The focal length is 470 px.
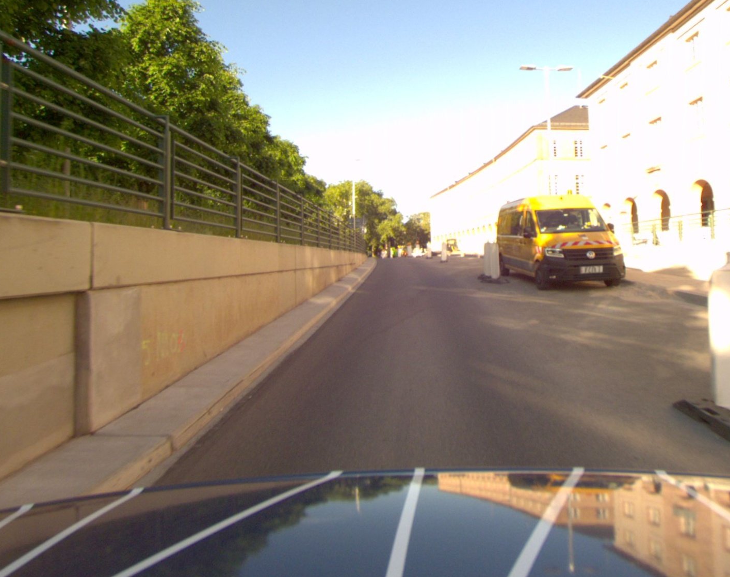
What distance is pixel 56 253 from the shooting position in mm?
3446

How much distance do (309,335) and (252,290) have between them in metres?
1.40

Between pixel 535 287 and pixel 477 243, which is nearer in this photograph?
pixel 535 287

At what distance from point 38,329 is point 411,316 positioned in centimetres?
680

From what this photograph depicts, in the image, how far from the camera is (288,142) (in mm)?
45504

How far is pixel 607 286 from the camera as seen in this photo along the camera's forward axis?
441 inches

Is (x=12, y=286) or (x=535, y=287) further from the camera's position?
(x=535, y=287)

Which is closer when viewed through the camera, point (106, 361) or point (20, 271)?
point (20, 271)

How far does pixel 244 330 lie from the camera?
22.6 feet

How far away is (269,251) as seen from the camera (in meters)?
8.87

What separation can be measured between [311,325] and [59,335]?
16.3 ft

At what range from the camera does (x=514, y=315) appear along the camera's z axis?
8.88 metres

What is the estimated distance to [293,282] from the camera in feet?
31.2

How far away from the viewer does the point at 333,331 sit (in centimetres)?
845

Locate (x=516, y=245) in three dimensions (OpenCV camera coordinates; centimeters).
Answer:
(462, -128, 1355)

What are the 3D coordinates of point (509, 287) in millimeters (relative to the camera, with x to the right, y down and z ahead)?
(4205, -25, 13038)

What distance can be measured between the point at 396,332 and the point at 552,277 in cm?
474

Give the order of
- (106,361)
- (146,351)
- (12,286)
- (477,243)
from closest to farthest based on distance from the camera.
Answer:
(12,286), (106,361), (146,351), (477,243)

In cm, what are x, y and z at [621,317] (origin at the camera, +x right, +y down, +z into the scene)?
(463, 52, 801)

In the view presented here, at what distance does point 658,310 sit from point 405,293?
651 cm

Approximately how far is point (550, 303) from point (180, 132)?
13448 millimetres

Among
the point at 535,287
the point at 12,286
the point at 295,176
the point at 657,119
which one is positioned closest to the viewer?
the point at 12,286

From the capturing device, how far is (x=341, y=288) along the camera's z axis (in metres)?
13.9
